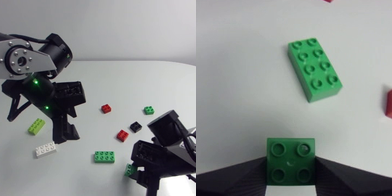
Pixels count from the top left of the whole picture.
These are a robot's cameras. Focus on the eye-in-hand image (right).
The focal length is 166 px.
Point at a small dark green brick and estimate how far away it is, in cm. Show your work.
Pixel: (290, 159)
Opposite edges: (291, 138), (291, 185)
Size in pixels = 185 − 138 = 47 px
Real size ≈ 3.2 cm
Depth = focal length × real size ÷ size in pixels = 166 × 3.2 ÷ 47 = 11.3 cm
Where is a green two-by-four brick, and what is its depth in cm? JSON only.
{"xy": [315, 69], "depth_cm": 14.3}
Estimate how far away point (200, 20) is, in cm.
18.8
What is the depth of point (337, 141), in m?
0.149
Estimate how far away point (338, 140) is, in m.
0.150
